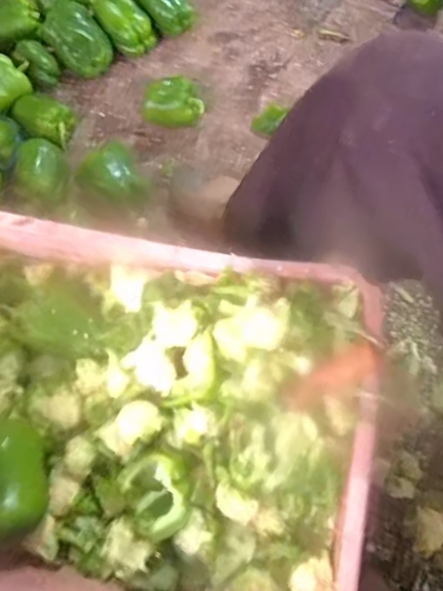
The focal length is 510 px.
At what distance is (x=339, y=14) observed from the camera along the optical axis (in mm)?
943

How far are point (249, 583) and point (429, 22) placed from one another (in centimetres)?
98.4

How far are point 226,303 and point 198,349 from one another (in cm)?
5.5

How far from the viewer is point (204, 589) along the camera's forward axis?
0.520m

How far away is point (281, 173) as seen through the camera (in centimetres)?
47.8

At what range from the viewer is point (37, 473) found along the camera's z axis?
53.8cm

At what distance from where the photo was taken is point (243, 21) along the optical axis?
3.103 feet

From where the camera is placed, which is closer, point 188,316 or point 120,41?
point 188,316

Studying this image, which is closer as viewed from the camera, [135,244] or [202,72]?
[135,244]

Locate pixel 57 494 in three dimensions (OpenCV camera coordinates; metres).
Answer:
(-0.164, 0.198, 0.565)

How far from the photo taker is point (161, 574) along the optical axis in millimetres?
487

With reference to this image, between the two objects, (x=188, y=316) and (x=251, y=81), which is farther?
(x=251, y=81)

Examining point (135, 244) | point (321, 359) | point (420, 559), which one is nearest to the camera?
point (321, 359)

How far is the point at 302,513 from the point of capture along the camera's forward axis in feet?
1.700

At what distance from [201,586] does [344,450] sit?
7.29 inches

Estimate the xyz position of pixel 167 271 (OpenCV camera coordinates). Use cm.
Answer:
(-5.9, -2.9, 57.3)

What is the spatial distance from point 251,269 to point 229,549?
0.272 meters

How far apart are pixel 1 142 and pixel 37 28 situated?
0.240 meters

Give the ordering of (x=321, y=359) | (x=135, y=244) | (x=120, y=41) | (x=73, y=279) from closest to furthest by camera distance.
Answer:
(x=321, y=359) < (x=135, y=244) < (x=73, y=279) < (x=120, y=41)

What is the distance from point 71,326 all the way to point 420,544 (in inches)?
21.75

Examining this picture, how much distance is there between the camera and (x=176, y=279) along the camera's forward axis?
571 millimetres

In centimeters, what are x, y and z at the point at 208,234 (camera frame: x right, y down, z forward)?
(-2.0, -10.2, 82.3)

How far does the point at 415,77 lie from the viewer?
299 millimetres
